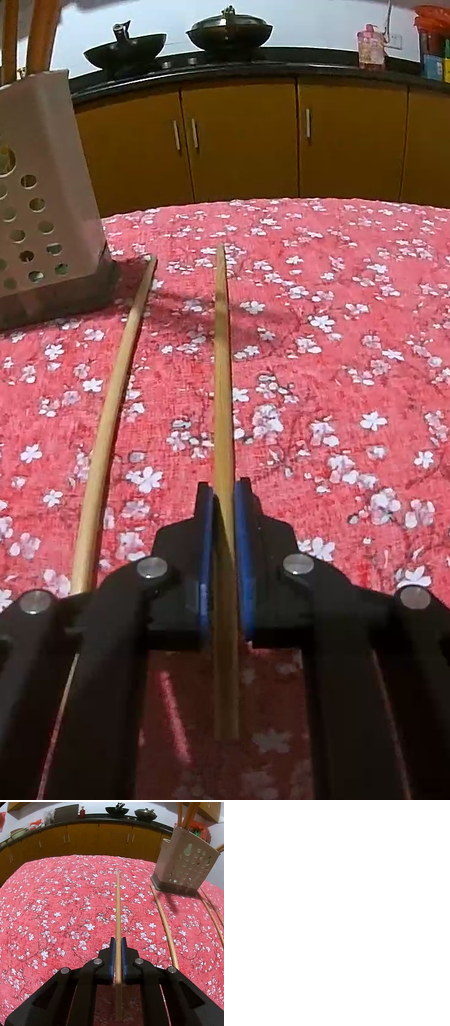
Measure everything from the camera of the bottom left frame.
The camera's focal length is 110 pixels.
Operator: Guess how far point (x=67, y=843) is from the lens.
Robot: about 100.3 cm
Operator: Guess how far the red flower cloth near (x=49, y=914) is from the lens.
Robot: about 14.8 cm
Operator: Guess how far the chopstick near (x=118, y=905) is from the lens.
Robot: about 16.5 cm
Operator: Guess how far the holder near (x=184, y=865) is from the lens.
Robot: about 15.6 cm
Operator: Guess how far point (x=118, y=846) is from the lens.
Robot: about 109.1 cm
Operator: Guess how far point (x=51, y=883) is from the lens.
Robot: about 19.8 cm
